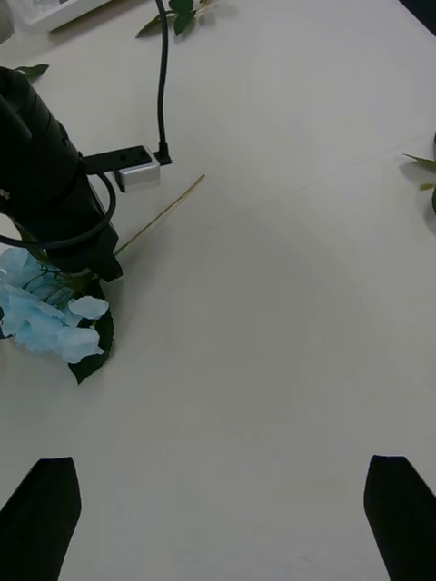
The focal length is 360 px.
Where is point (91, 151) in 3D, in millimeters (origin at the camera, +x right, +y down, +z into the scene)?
(-176, -203, 512)

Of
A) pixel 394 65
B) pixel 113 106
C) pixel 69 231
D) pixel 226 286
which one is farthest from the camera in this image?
pixel 113 106

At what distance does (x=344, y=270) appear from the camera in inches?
14.16

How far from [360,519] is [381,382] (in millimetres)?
112

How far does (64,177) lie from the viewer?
28.6cm

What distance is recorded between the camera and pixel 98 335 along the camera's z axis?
0.36 m

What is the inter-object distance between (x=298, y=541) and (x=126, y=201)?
40.9 cm

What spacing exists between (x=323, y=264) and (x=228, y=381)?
154 mm

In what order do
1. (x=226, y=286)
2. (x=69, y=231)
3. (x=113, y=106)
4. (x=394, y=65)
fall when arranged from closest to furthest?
(x=69, y=231) < (x=226, y=286) < (x=394, y=65) < (x=113, y=106)

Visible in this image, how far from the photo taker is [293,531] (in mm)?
293

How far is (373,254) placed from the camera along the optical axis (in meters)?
0.36

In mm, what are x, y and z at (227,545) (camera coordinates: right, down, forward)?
(12, 216, 301)

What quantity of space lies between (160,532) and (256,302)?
0.758 feet

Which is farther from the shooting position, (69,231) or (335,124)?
(335,124)

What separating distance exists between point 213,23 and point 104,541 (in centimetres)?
69.1

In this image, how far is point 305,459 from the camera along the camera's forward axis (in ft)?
1.02

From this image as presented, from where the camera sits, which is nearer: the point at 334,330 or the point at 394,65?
the point at 334,330

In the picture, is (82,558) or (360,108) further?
(360,108)

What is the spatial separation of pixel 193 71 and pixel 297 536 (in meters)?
0.58

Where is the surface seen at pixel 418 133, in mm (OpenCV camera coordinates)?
(228, -176, 394)

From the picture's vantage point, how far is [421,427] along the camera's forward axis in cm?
29.7

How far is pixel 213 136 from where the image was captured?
46.5 centimetres

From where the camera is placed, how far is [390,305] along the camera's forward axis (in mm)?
337
